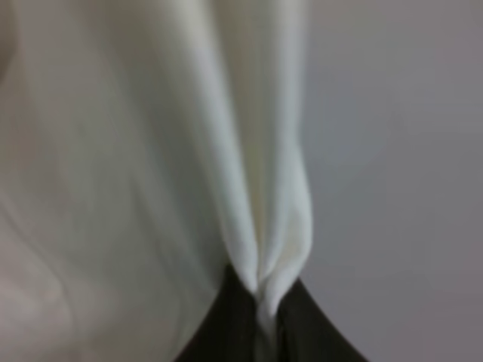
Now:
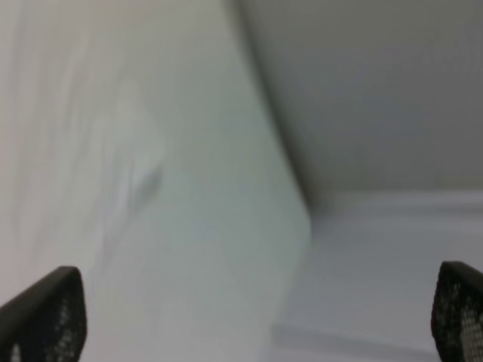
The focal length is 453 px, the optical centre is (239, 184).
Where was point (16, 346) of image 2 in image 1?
on the gripper
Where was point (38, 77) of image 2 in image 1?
out of view
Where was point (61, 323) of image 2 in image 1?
on the gripper
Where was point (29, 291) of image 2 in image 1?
on the gripper
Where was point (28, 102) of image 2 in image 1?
out of view
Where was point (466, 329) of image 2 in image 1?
on the gripper
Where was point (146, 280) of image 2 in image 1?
out of view
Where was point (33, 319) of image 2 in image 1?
on the gripper
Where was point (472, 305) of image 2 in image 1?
on the gripper
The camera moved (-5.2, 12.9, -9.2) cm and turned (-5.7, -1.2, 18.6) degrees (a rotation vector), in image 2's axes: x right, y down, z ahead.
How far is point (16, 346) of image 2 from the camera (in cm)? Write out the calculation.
Match in image 1: it moves with the camera, so can't triangulate
Depth by eye ≈ 8.8 cm
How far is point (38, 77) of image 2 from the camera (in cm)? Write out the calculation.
Match in image 1: out of view, so can't triangulate
Depth by eye ≈ 26.9 cm
